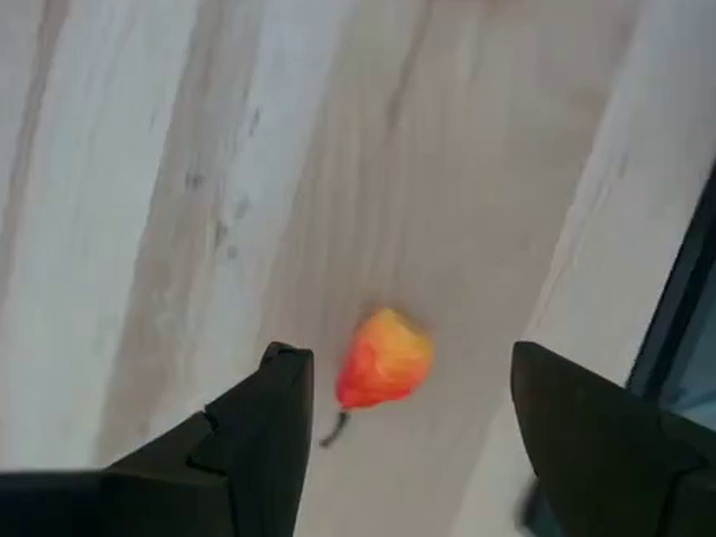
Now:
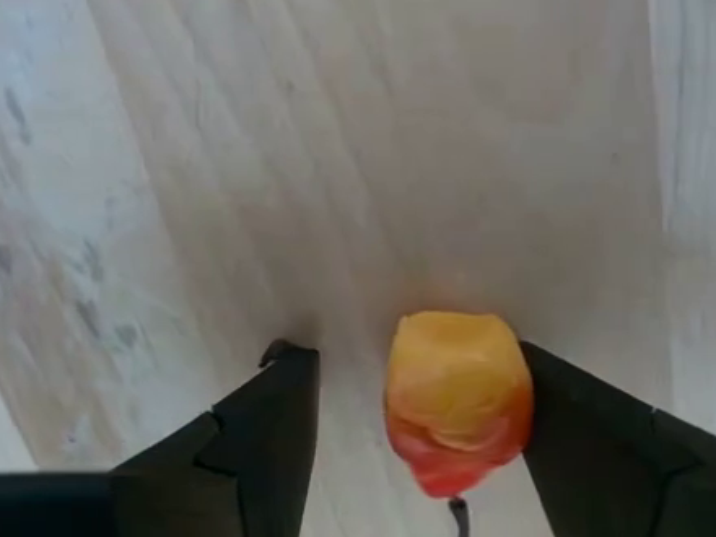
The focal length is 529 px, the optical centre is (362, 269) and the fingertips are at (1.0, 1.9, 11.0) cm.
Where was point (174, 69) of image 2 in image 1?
[343, 138]
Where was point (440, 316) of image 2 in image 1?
[393, 323]
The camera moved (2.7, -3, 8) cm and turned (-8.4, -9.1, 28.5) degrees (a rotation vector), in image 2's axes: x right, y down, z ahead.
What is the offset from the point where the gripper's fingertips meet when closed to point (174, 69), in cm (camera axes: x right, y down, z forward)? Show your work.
In image 1: (343, 138)
Lens distortion: small
Without the rotation = (343, 138) rotated by (8.4, 9.1, -28.5) degrees = (342, 61)
Disparity in x = 342 - 174 = 168 px
Pixels from centre = 342 - 362 = -20 px
Depth = (focal length * move right - pixels from centre * move ahead) / disparity = (529 * 2.7 - (-20) * 8) / 168 = (1428.3 - (-160)) / 168 = 1588.3 / 168 = 9.5 cm
Right of the camera = (x - centre x) * depth / focal length = (174 - 362) * 9.5 / 529 = -3.4 cm
Down from the camera = (y - centre y) * depth / focal length = (69 - 269) * 9.5 / 529 = -3.6 cm
From the fingertips = (right, down, depth) - fingertips = (-3.4, -3.6, 9.5) - (1.0, 1.9, 11.0) = (-4.4, -5.5, -1.5) cm
Is that point where the fingertips would close? no
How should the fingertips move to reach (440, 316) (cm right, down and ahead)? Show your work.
In image 1: (393, 323)
Lens distortion: small
Without the rotation = (393, 323) rotated by (8.4, 9.1, -28.5) degrees = (479, 206)
Disparity in y = 206 - 316 = -110 px
Pixels from centre = 206 - 269 = -63 px
Depth = (focal length * move down - pixels from centre * move ahead) / disparity = (529 * (-3) - (-63) * 8) / (-110) = (-1587 - (-504)) / (-110) = -1083 / (-110) = 9.8 cm
Right of the camera = (x - centre x) * depth / focal length = (440 - 362) * 9.8 / 529 = 1.4 cm
Down from the camera = (y - centre y) * depth / focal length = (316 - 269) * 9.8 / 529 = 0.9 cm
From the fingertips = (right, down, depth) - fingertips = (1.4, 0.9, 9.8) - (1.0, 1.9, 11.0) = (0.4, -1.0, -1.2) cm
Is that point where the fingertips would close? maybe
